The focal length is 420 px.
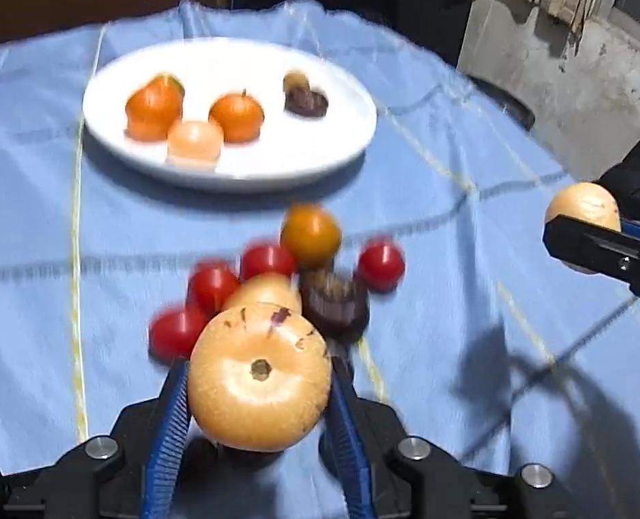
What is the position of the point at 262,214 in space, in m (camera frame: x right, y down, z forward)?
(-0.040, -0.032, 0.290)

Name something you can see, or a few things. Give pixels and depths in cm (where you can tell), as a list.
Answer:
- white plate [330, 153]
- orange tomato [310, 233]: 24.6 cm
- pale yellow round fruit [261, 376]: 10.2 cm

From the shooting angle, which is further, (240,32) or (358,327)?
(240,32)

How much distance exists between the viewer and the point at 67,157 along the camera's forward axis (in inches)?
11.32

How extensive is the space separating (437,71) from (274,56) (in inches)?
9.91

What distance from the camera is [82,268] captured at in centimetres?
22.4

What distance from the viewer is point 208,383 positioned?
9.9 cm

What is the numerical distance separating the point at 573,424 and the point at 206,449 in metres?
0.235

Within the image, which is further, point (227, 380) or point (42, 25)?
point (42, 25)

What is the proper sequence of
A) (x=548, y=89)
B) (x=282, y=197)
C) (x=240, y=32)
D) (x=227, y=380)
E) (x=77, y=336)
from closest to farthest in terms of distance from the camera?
1. (x=227, y=380)
2. (x=77, y=336)
3. (x=282, y=197)
4. (x=240, y=32)
5. (x=548, y=89)

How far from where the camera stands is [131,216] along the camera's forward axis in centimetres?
26.0

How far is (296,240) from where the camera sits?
0.247 m

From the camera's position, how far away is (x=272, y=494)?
6.74 inches

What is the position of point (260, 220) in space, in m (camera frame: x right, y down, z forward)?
(-0.041, -0.027, 0.286)

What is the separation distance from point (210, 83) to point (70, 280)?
0.881 feet

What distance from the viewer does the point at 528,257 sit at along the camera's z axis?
1.081ft

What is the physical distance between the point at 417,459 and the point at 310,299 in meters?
0.159

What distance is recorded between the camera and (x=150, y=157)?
0.829 ft
